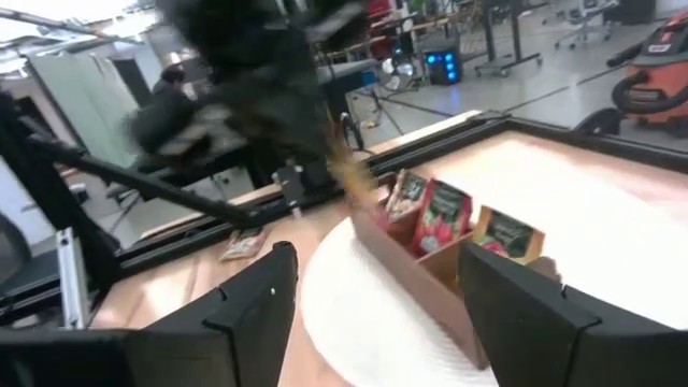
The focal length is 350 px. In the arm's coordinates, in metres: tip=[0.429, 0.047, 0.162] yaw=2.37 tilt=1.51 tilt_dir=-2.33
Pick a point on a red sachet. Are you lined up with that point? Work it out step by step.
Red sachet: pixel (447, 202)
Where the gripper would land if lowered straight down: below the image
Offset right in the image ≈ 0.067 m
Offset up in the image ≈ 0.215 m
Image right, in the arm's axes = (cos(yaw), sin(yaw)) = (cos(2.37), sin(2.37)) = (-0.717, 0.697)
Image up, in the arm's axes = (-sin(yaw), cos(yaw)) = (-0.697, -0.717)
Move = offset right × image right + offset up × image up = 0.067 × (-0.717, 0.697) + 0.215 × (-0.697, -0.717) = (-0.198, -0.107) m
New position = tip + move = (0.429, 0.047) + (-0.198, -0.107) = (0.231, -0.060) m
Distance to move = √((-0.198)² + (-0.107)²) = 0.225 m
Lined up (within 0.02 m)? 0.225 ≥ 0.02, so no
